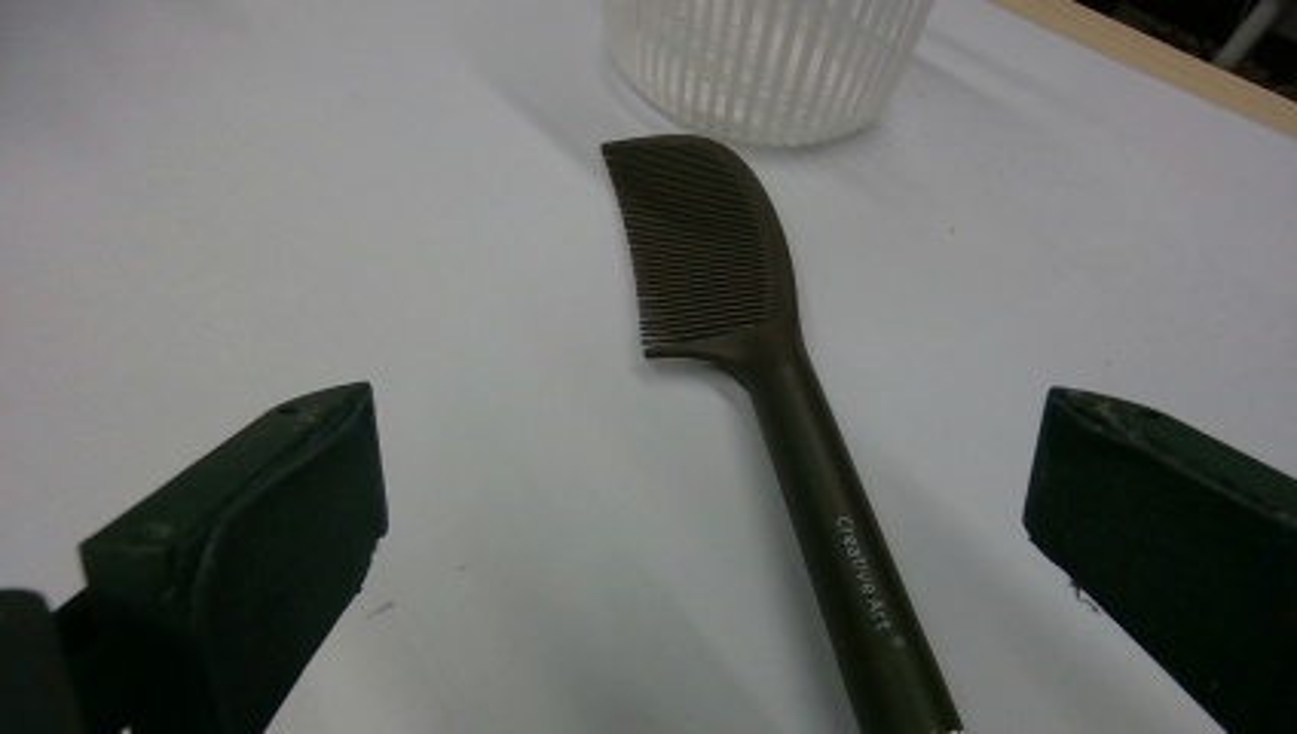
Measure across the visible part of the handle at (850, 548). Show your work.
Real span ≈ 1.7 cm
Opposite edges: (809, 566), (882, 535)
Apparent span = √((882 - 809)² + (566 - 535)²) = 79 px
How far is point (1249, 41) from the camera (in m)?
1.211
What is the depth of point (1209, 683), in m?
0.068
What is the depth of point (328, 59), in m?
0.276
